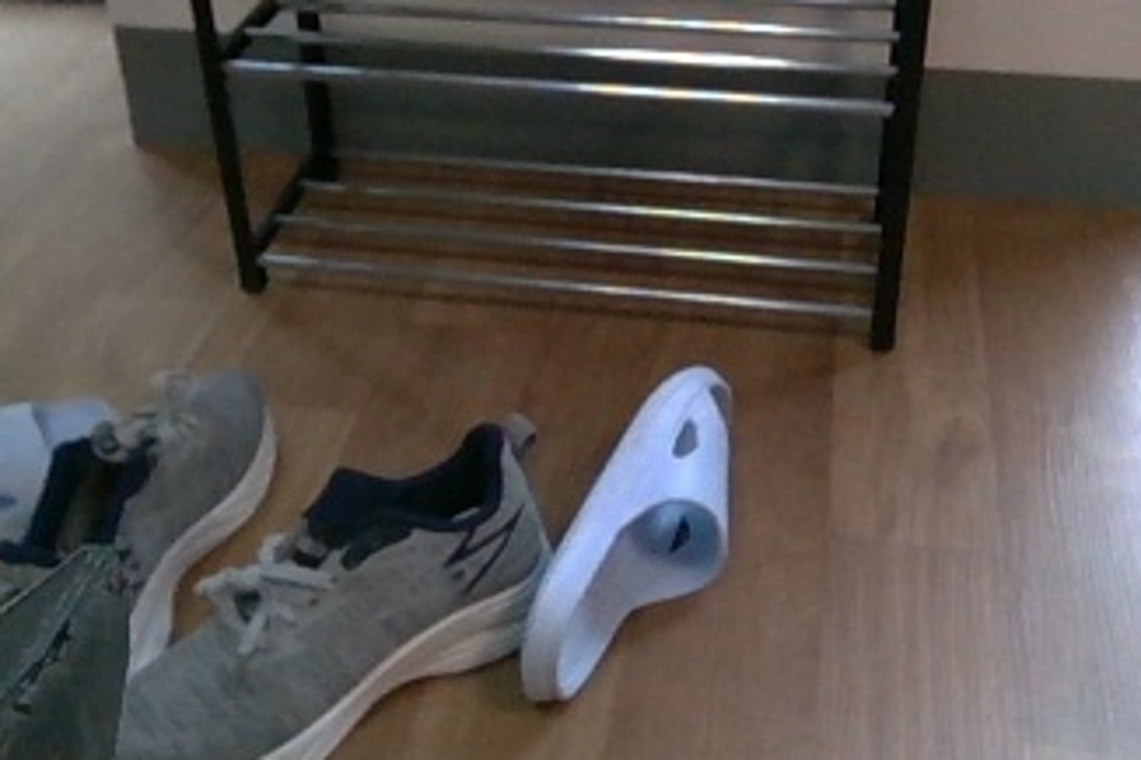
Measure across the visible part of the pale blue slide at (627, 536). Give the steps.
Real span ≈ 8.3 cm
Edge pixels: (582, 511), (707, 581)
Apparent span = √((707 − 582)² + (581 − 511)²) = 143 px
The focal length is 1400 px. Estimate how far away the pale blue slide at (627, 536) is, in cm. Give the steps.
Depth = focal length × real span ÷ apparent span = 1400 × 8.3 ÷ 143 = 81.3 cm
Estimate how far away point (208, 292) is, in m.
1.114
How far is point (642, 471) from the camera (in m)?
0.795
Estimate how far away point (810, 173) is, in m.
1.190
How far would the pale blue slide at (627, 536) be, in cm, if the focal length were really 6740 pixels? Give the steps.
Depth = focal length × real span ÷ apparent span = 6740 × 8.3 ÷ 143 = 391.2 cm
